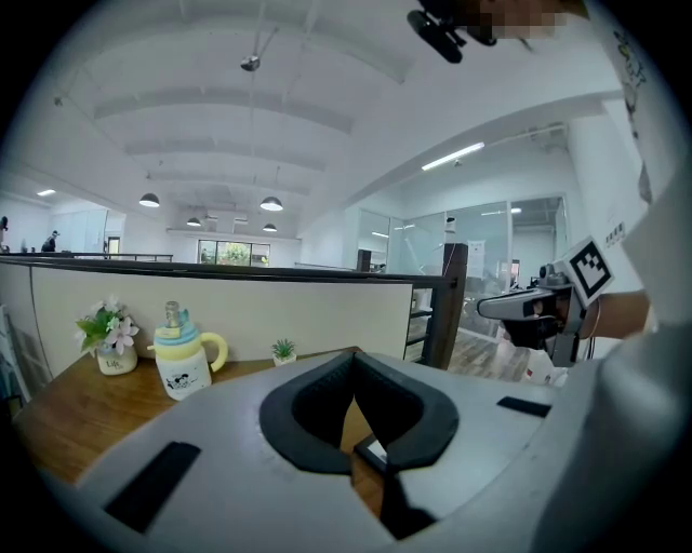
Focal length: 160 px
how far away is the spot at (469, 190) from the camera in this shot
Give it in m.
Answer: 2.45 meters
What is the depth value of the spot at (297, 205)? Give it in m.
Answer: 5.03 meters
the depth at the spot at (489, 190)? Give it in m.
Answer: 2.14 meters
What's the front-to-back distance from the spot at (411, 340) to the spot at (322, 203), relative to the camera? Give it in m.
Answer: 2.86 meters
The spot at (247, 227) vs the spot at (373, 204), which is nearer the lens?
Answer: The spot at (373, 204)
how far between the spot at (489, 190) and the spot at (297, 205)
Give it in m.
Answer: 5.12 meters
